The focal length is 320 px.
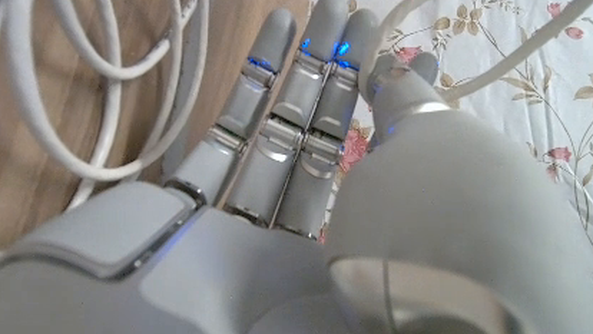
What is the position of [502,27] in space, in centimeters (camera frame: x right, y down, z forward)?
(29.5, -18.4, 44.0)

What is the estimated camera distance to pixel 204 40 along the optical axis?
215 millimetres

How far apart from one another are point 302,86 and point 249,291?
0.241 ft

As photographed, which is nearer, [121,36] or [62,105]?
[62,105]

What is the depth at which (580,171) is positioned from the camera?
0.39 meters

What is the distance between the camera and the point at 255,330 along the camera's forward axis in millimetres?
58

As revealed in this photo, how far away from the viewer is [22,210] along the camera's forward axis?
0.11 m

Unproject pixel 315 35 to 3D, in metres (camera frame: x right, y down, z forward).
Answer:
(0.008, -0.047, 0.120)

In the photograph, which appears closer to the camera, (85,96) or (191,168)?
(191,168)

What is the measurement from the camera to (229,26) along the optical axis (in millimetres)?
255

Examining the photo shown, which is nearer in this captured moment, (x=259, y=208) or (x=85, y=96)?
(x=259, y=208)

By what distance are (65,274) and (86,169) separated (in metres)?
0.07

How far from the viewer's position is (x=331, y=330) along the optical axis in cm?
5.7

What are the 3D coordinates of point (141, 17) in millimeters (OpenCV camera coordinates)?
(-78, -69, 161)

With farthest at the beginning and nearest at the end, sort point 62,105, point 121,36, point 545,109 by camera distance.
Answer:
point 545,109 → point 121,36 → point 62,105

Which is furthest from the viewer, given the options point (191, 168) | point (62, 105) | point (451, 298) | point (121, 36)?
point (121, 36)

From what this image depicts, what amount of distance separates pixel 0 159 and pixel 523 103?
51.3 cm

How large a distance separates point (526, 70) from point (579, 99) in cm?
7.1

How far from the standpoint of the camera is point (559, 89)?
1.340ft

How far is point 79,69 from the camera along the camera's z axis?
130mm

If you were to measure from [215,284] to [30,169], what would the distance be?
0.09 metres

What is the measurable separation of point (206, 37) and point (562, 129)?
0.45 metres

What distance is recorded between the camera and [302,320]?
0.06m
